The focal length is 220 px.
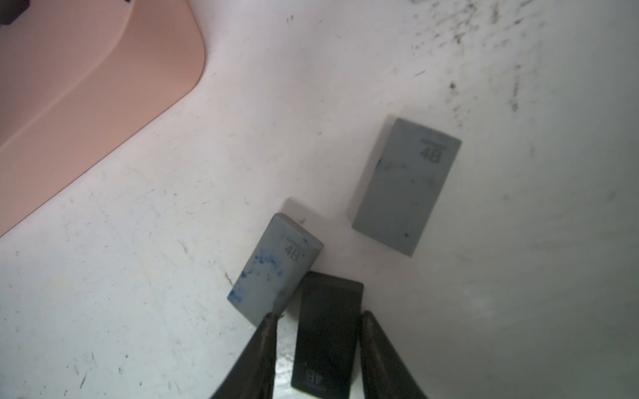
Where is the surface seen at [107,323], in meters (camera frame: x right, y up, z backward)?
(-0.119, -0.067, -0.127)

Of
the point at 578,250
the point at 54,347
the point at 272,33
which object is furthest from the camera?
the point at 54,347

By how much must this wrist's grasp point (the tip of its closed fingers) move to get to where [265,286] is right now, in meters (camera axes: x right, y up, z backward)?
(-0.023, 0.014, -0.003)

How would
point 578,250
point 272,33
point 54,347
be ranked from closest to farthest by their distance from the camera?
point 578,250 → point 272,33 → point 54,347

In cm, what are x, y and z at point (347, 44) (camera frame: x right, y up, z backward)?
(1.3, 6.3, -9.9)

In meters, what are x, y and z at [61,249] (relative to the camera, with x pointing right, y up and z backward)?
(-0.155, -0.029, -0.136)

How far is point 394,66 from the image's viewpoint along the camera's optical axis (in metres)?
0.10

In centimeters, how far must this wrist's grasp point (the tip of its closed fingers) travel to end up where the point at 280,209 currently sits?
5.0

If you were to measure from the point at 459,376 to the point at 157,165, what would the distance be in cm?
16.7

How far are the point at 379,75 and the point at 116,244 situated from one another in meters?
0.16

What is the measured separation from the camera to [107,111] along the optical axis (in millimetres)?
103

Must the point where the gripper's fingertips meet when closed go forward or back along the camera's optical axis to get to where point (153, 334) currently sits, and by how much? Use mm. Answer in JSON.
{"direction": "forward", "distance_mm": 25}

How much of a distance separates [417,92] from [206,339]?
0.15 metres

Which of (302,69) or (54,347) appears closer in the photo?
(302,69)

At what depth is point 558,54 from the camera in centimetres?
8.2

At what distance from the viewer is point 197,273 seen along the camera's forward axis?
4.51 inches

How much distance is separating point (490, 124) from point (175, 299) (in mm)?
163

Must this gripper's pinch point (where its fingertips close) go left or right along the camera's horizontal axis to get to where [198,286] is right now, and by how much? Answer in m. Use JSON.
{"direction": "left", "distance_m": 0.061}

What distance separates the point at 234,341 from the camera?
11.0 centimetres

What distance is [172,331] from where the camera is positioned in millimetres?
118

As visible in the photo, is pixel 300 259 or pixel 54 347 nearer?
pixel 300 259

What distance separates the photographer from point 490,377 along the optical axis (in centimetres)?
8.6

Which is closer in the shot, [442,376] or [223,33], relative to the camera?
[442,376]

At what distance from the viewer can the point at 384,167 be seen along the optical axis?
86 mm

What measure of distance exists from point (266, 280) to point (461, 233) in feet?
0.27

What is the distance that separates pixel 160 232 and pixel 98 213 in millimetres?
45

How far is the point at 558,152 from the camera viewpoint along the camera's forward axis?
8.2 cm
